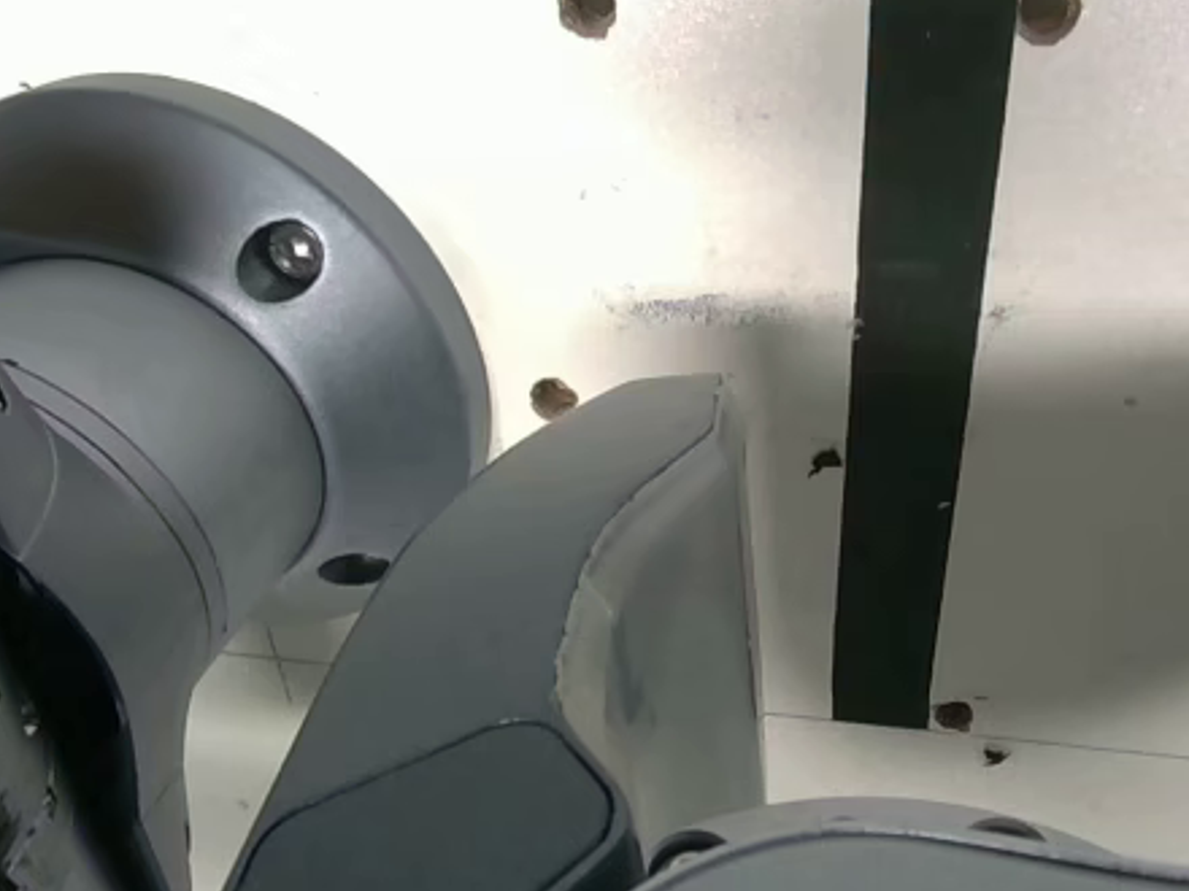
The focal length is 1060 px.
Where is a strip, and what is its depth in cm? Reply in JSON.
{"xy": [928, 319], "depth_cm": 17.1}
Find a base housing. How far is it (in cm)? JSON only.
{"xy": [166, 400], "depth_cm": 14.7}
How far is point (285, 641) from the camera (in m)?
0.235
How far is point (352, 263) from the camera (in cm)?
16.6
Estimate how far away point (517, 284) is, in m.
0.178
